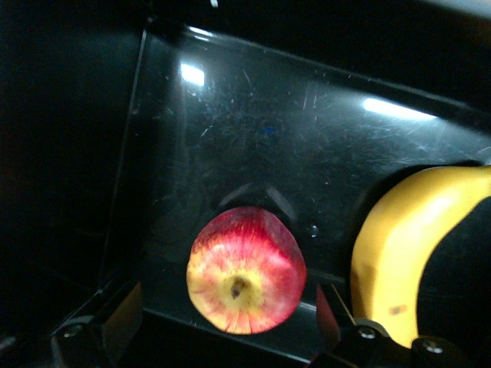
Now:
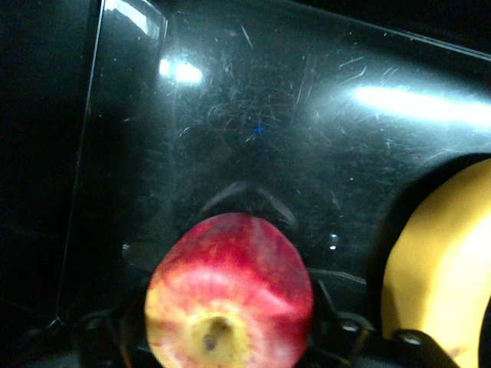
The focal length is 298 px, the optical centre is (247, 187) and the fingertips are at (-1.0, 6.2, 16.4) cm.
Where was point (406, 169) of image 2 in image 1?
[368, 176]
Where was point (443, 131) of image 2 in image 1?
[395, 147]
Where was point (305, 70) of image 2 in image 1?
[290, 102]
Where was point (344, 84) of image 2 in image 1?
[319, 112]
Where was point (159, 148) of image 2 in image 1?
[179, 159]
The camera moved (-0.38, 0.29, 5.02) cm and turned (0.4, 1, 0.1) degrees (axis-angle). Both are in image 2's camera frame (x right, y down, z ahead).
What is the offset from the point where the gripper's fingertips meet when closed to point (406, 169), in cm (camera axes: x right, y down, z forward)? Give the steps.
Match in image 1: (368, 176)
Lens distortion: small
Without the rotation = (368, 176) rotated by (-0.4, -1, -0.1) degrees = (362, 178)
Shift in x = 362 - 406 = -44 px
Pixels from centre = 362 - 247 = 115 px
Depth = (focal length * move right - pixels from centre * move ahead) / shift = (298 * (-0.38) - 115 * 5.02) / (-44) = (-113.24 - 577.3) / (-44) = -690.54 / (-44) = 15.7 cm
Right of the camera = (x - centre x) * depth / focal length = (406 - 247) * 15.7 / 298 = 8.4 cm
Down from the camera = (y - centre y) * depth / focal length = (169 - 187) * 15.7 / 298 = -0.9 cm
Offset = (right, down, depth) - fingertips = (8.4, -0.9, 15.7) - (-1.0, 6.2, 16.4) = (9.4, -7.1, -0.7) cm
Would closing now pinch that exact spot? no
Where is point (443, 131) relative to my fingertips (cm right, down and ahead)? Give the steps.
Match in image 1: (395, 147)
Lens distortion: small
Without the rotation = (395, 147) rotated by (-0.4, -1, -0.1) degrees = (388, 149)
Shift in x = 388 - 443 = -55 px
Pixels from centre = 388 - 247 = 141 px
Depth = (focal length * move right - pixels from centre * move ahead) / shift = (298 * (-0.38) - 141 * 5.02) / (-55) = (-113.24 - 707.82) / (-55) = -821.06 / (-55) = 14.9 cm
Right of the camera = (x - centre x) * depth / focal length = (443 - 247) * 14.9 / 298 = 9.8 cm
Down from the camera = (y - centre y) * depth / focal length = (131 - 187) * 14.9 / 298 = -2.8 cm
Offset = (right, down, depth) - fingertips = (9.8, -2.8, 14.9) - (-1.0, 6.2, 16.4) = (10.8, -9.0, -1.5) cm
Would closing now pinch that exact spot? no
